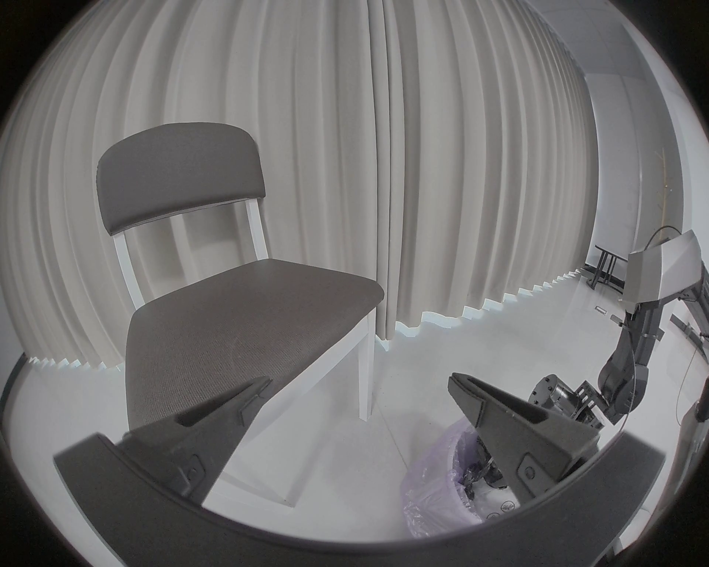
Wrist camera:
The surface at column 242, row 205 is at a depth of 21.5 in.
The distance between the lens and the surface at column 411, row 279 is 30.5 in.
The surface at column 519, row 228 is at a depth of 31.8 in.
